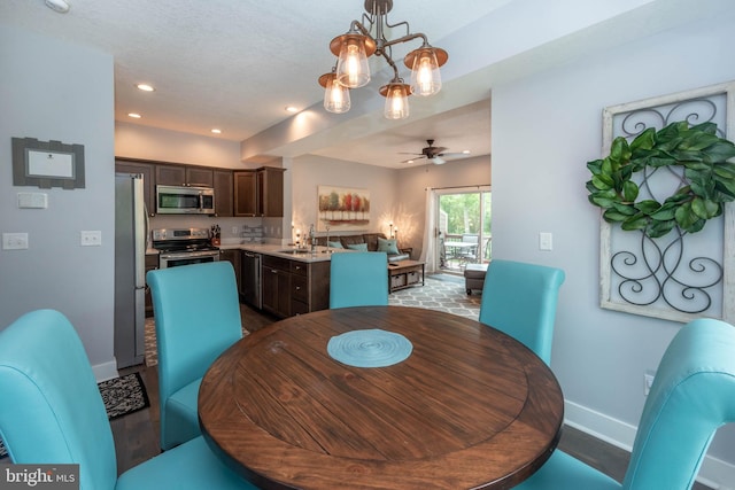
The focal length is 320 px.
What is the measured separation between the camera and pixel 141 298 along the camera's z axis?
2943 millimetres

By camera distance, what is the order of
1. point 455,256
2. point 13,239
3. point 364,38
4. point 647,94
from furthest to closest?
1. point 455,256
2. point 13,239
3. point 647,94
4. point 364,38

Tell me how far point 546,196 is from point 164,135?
5084 mm

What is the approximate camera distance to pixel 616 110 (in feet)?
6.05

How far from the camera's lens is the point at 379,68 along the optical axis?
8.95 feet

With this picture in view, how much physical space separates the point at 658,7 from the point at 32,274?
13.9 feet

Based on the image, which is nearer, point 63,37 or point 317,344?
point 317,344

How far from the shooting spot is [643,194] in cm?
179

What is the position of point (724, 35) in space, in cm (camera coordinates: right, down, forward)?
(175, -103, 156)

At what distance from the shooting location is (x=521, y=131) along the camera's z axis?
89.8 inches

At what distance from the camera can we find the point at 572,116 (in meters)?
2.04

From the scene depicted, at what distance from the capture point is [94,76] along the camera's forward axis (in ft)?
8.47

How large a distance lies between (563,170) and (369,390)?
1.94m

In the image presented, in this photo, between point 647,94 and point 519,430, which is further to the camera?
point 647,94

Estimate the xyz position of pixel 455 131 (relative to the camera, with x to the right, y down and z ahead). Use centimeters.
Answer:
(137, -178, 497)

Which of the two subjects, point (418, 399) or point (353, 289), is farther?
point (353, 289)

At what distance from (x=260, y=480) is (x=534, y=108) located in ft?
8.28

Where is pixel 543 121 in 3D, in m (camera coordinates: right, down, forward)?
(1.20, -0.84, 2.16)

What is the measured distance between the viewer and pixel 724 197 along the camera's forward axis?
4.96 feet

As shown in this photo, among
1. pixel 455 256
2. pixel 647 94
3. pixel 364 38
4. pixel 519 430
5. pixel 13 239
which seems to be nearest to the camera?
pixel 519 430

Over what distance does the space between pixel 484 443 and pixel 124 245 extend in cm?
327

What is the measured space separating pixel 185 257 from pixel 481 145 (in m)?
5.25

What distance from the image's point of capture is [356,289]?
7.80 feet
